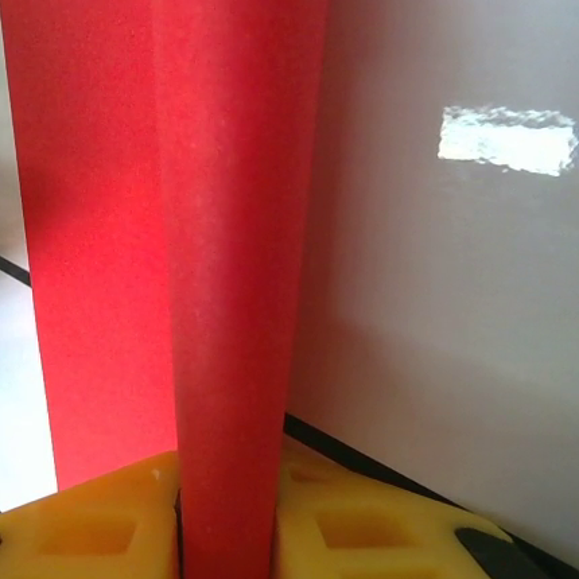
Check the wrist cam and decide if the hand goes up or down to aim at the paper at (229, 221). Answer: Up, in the camera frame.
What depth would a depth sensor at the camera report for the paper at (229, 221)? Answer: It's roughly 0.046 metres from the lens.
